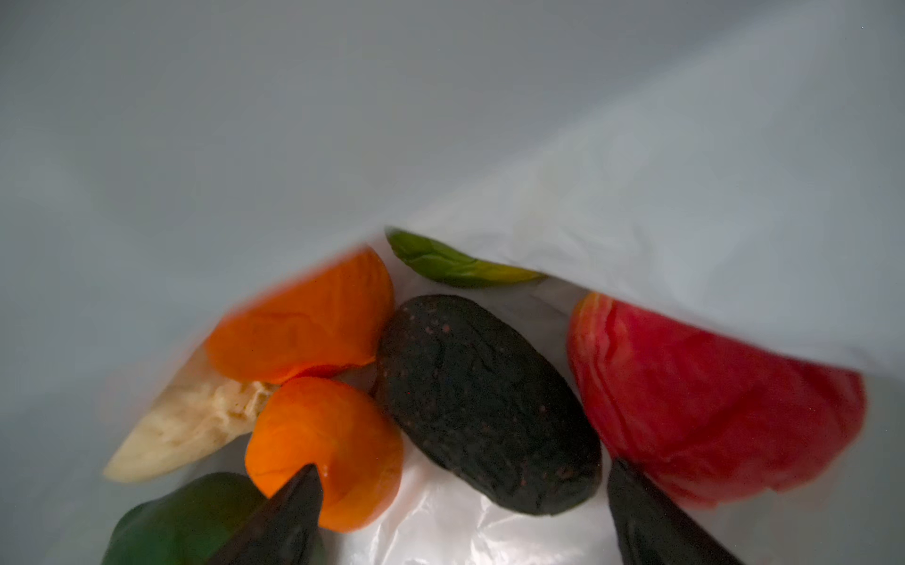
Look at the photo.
- From the camera's view, which way, left or right, would the red fruit at 704,400 need to slide to meet the gripper?
- Left.
- Would moving the gripper right in the camera's view bring it closer to the green avocado at 186,519?
- No.
- Which way should I push the cream-white fruit at 182,426 to get it closer to the red fruit at 704,400: right or left, from the camera's view?
- Right.
- Quick one, camera's view: which side of the orange tangerine at 327,440 is closer to the gripper, right or left?
- Right.
- After an up-down flip of the picture, where would the green avocado at 186,519 sit relative to the mango: left or right?
- Left.
- Going left to right through the image, is the cream-white fruit at 182,426 the first of the orange tangerine at 327,440 and the cream-white fruit at 182,426 you would count?
- Yes.
